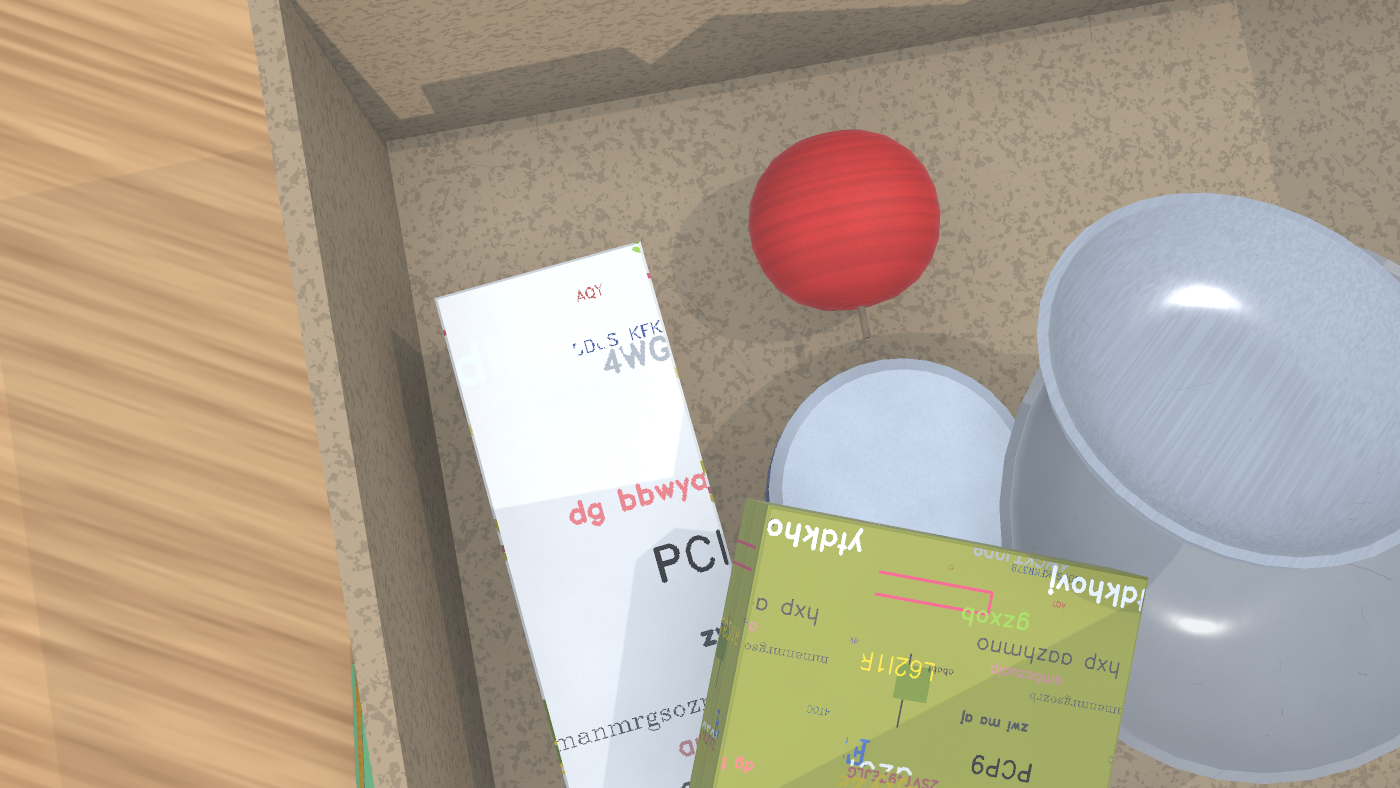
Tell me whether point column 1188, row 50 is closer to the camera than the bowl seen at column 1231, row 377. No.
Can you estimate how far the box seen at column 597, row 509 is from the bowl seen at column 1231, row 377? 179 millimeters.
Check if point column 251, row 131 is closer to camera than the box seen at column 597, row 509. No.
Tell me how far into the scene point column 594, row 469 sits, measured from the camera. 527 millimeters.
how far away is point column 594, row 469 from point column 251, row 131 198 millimeters.
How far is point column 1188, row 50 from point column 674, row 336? 201 millimeters.
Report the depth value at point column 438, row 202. 630 millimeters.
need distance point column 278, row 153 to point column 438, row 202 169 millimeters.
